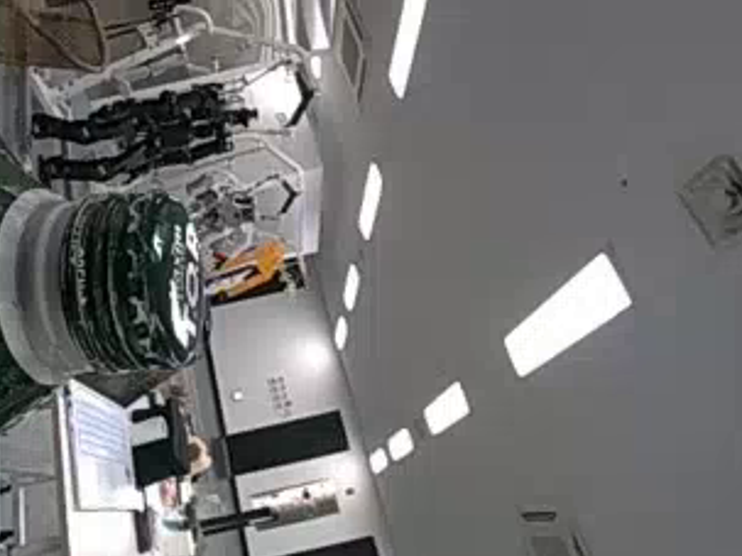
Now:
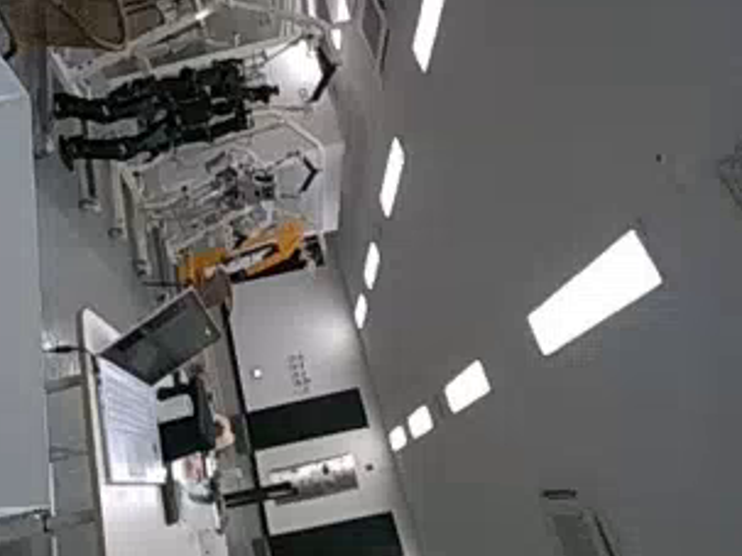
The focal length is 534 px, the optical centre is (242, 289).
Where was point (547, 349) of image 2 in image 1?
[522, 371]
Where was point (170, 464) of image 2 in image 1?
[143, 489]
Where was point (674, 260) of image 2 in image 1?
[642, 283]
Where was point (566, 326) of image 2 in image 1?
[541, 349]
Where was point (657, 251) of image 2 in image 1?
[626, 273]
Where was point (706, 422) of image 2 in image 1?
[677, 442]
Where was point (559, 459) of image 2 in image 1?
[537, 480]
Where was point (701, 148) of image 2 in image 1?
[664, 174]
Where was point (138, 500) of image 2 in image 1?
[109, 528]
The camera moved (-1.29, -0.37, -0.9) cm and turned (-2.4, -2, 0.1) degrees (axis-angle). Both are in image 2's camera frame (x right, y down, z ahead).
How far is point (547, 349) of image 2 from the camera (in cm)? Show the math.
In image 1: (522, 371)
Lens distortion: small
With the camera's turn undone = (522, 371) rotated by (2.4, 2, -0.1) degrees = (545, 349)
Disparity in x = 545 − 547 = -2 px, too small to triangulate
Depth ≈ 313.4 cm
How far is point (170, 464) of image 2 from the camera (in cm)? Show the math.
In image 1: (143, 489)
Lens distortion: small
With the camera's turn undone = (143, 489) rotated by (2.4, 2, -0.1) degrees = (164, 463)
Disparity in x = 164 − 170 = -6 px, too small to triangulate
Depth ≈ 133.3 cm
